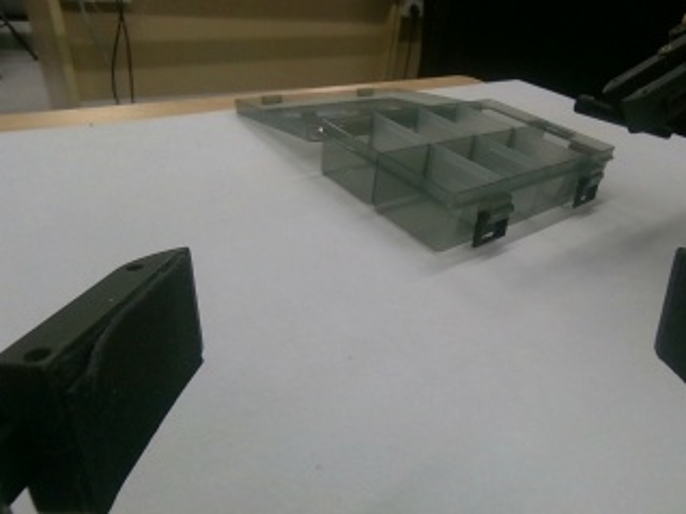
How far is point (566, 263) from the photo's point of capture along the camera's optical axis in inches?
11.21

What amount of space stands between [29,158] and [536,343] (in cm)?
35.0

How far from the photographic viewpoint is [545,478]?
0.543 feet

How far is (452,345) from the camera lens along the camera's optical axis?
0.219m

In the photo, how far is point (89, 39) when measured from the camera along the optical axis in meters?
1.348

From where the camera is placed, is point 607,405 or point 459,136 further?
point 459,136

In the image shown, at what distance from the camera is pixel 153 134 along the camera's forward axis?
15.27 inches

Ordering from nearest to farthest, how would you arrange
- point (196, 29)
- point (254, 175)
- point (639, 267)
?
point (639, 267)
point (254, 175)
point (196, 29)

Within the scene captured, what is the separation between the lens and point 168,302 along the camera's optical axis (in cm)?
8.3

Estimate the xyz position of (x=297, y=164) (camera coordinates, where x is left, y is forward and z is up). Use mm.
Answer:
(34, 365, 72)

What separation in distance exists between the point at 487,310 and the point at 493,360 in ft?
0.116

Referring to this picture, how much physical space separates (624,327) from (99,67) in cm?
155.9

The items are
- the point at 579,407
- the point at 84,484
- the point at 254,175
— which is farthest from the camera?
the point at 254,175

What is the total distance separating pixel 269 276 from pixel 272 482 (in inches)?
4.45

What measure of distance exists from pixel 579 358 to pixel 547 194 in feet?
0.471

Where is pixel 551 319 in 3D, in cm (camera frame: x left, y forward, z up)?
(-11.1, 24.0, -3.3)

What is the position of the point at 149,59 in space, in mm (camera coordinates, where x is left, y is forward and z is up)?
(581, 1442, 599)

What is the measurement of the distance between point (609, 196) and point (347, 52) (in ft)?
5.211

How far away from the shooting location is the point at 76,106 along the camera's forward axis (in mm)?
1440

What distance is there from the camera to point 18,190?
30.0cm

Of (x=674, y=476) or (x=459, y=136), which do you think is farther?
(x=459, y=136)

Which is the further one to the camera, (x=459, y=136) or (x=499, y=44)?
(x=499, y=44)

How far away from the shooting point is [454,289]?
0.835ft
